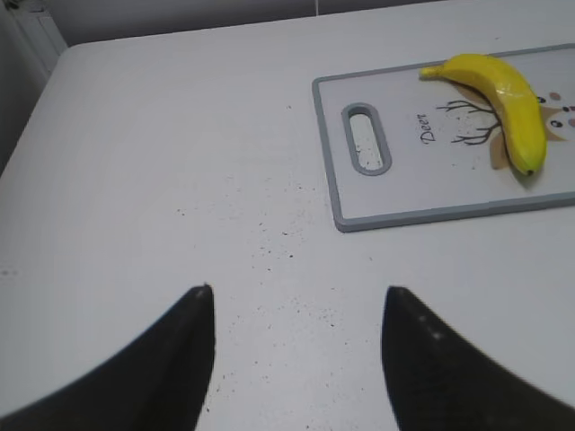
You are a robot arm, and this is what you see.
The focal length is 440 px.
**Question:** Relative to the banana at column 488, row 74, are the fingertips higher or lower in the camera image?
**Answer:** In the camera image, the fingertips appear lower than the banana at column 488, row 74.

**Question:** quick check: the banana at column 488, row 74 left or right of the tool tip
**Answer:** Right!

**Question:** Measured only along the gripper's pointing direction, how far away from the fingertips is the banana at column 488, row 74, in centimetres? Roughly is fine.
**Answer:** 38cm from the fingertips.

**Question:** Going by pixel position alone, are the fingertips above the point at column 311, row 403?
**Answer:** Yes.

